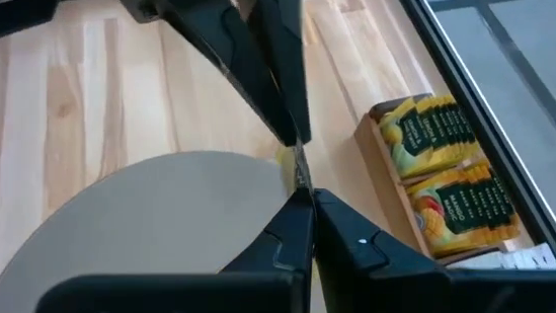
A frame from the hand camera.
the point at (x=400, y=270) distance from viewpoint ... 6 cm
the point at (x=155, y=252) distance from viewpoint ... 33 cm
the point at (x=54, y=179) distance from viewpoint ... 35 cm
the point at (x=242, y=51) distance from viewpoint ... 11 cm
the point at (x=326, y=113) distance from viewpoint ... 40 cm
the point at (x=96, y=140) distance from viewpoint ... 37 cm
